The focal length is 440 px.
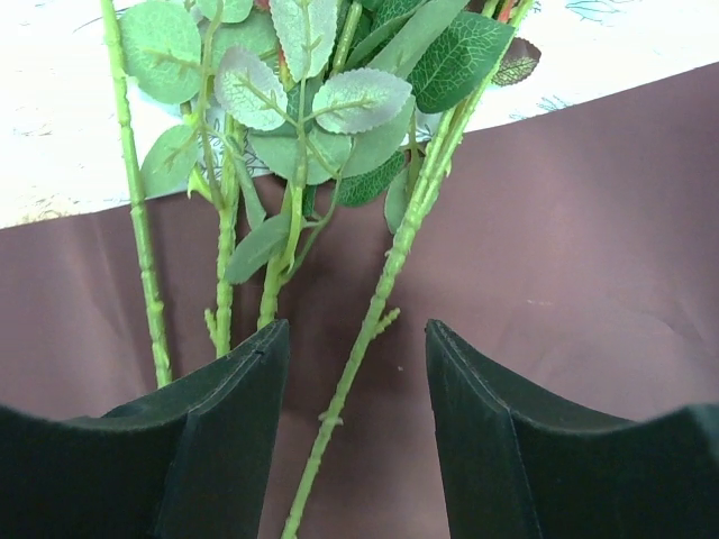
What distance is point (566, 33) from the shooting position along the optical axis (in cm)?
17.5

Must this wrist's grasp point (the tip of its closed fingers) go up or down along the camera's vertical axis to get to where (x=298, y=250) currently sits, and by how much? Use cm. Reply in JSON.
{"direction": "up", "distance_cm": 2.8}

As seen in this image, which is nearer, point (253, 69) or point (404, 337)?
point (253, 69)

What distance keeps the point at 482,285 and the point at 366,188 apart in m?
0.061

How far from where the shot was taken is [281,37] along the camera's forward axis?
132 millimetres

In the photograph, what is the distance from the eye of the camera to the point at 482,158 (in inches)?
6.92

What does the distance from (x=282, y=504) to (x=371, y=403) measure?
0.180 ft

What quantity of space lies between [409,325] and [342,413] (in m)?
0.045

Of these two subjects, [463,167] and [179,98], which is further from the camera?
[463,167]

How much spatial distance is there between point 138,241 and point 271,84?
73mm

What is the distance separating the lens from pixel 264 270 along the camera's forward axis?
0.173 metres

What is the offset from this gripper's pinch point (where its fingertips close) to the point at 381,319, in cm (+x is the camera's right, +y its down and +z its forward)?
(1.0, -0.1, 2.7)

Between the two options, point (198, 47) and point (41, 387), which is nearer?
point (198, 47)

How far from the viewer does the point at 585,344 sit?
0.594 feet

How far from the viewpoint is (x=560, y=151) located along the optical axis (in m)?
0.177

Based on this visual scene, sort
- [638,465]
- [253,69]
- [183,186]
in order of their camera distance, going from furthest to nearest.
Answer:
[183,186], [253,69], [638,465]

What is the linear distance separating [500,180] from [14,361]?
205 millimetres

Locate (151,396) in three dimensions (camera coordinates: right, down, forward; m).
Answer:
(-0.041, 0.024, 0.085)

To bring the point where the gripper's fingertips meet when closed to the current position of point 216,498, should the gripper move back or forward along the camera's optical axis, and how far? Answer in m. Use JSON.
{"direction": "back", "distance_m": 0.073}

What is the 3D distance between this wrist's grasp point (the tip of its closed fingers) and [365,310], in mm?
27

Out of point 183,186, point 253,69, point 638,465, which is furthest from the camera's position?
point 183,186

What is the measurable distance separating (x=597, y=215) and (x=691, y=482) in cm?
16.6

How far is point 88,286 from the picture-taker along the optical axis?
0.558 ft

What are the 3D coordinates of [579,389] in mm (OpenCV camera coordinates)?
(91, 48, 182)

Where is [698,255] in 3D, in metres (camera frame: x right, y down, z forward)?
(0.141, -0.008, 0.181)

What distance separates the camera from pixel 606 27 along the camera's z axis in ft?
0.577

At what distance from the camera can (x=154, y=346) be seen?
6.44 inches
